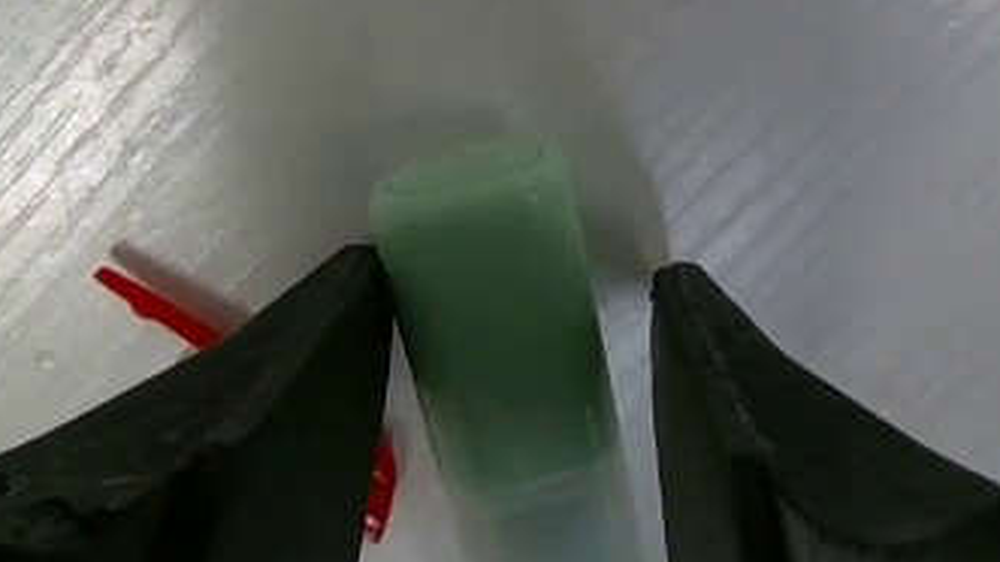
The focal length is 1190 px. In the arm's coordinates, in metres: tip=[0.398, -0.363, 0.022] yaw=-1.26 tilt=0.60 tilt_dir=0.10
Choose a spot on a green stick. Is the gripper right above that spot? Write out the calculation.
Green stick: pixel (506, 376)
Where the gripper would land: (513, 276)
Offset right in the picture ≈ -0.002 m
Offset up in the picture ≈ -0.008 m
Picture right, in the arm's axes = (cos(yaw), sin(yaw)) = (cos(-1.26), sin(-1.26)) = (0.306, -0.952)
Picture up, in the arm's axes = (-sin(yaw), cos(yaw)) = (0.952, 0.306)
Move = offset right × picture right + offset up × picture up = -0.002 × (0.306, -0.952) + (-0.008) × (0.952, 0.306) = (-0.008, -0.001) m
Target = tip + move = (0.398, -0.363) + (-0.008, -0.001) = (0.390, -0.364) m
Length of the move = √((-0.008)² + (-0.001)²) = 0.008 m
Lined up (within 0.02 m)? 0.008 < 0.02, so yes
